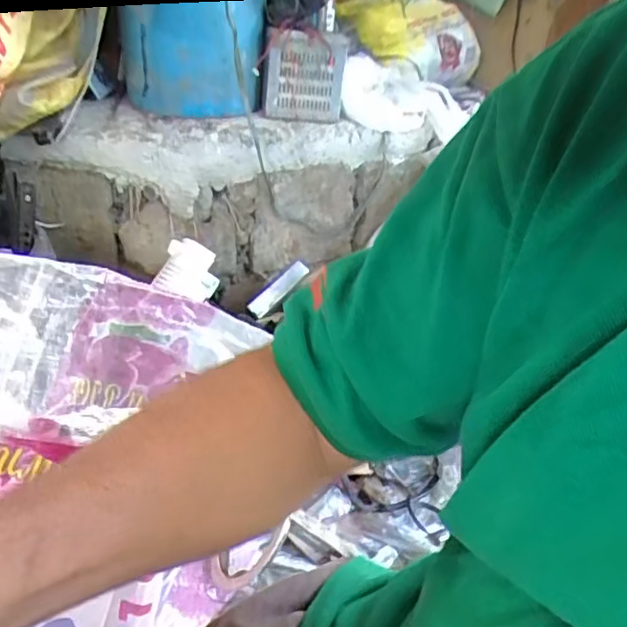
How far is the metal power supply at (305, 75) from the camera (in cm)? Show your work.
Edges: (303, 31), (303, 121)
Real size ≈ 18.0 cm
Apparent size = 121 - 31 = 90 px
Focal length ≈ 610 px
Distance = focal length · real size / apparent size = 610 · 18.0 / 90 = 122.0 cm
